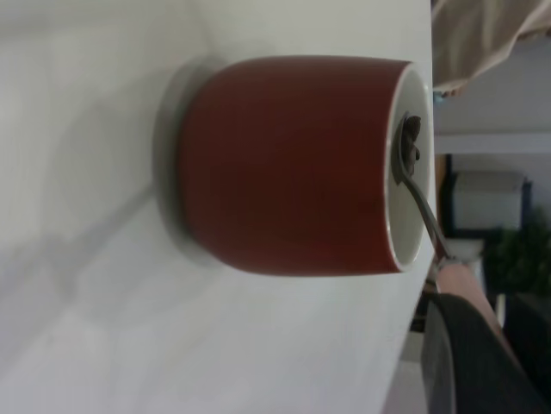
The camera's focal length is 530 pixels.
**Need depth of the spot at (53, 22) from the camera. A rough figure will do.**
Its depth is about 16 centimeters.

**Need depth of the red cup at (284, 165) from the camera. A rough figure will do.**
Its depth is about 18 centimeters.

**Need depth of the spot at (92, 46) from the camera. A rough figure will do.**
Its depth is about 18 centimeters.

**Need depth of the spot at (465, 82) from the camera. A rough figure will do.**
Its depth is about 92 centimeters.

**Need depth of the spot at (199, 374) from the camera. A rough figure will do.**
Its depth is about 24 centimeters.

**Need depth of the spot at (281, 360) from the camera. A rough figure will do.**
Its depth is about 32 centimeters.

